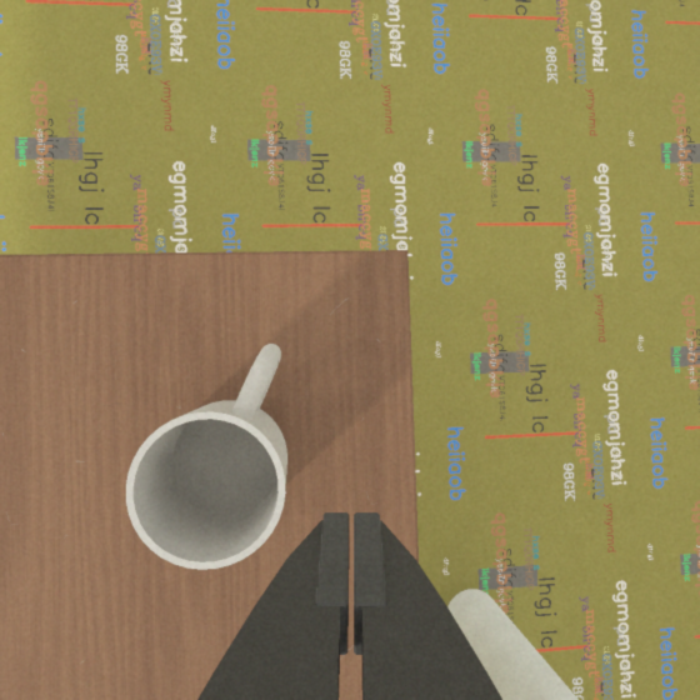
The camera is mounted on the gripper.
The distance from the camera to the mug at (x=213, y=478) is 318 mm.
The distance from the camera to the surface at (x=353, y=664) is 327 mm.
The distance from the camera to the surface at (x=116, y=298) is 319 mm.
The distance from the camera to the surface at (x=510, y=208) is 976 mm.
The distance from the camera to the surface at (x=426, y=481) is 946 mm.
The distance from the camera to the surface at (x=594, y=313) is 986 mm.
